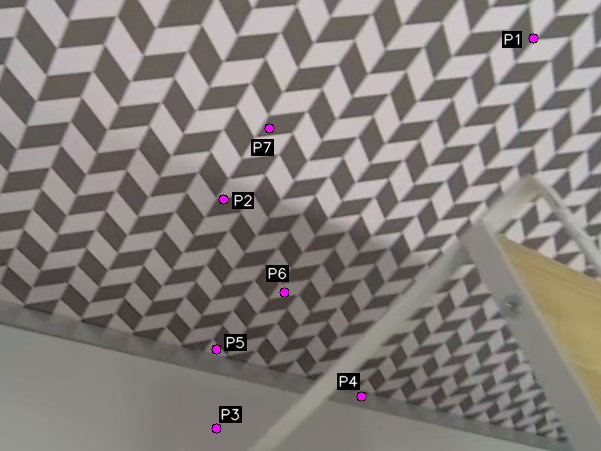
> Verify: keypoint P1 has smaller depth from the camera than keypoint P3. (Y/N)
Y.
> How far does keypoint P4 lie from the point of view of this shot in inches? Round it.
The estimated depth of keypoint P4 from the camera is 28 inches.
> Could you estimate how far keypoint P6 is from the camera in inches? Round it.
Seen from the camera, keypoint P6 lies at a depth of 23 inches.
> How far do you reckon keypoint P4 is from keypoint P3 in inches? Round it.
The vector from keypoint P4 to keypoint P3 has a length of 8 inches.
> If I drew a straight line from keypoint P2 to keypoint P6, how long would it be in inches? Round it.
Going straight from keypoint P2 to keypoint P6 covers 5 inches.
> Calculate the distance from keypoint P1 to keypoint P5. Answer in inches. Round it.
Measured point to point, keypoint P1 and keypoint P5 are 14 inches apart.
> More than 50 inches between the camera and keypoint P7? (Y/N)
N.
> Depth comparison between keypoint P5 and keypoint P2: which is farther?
Ranking keypoint P5 and keypoint P2 by depth, the farther comes out as keypoint P5.
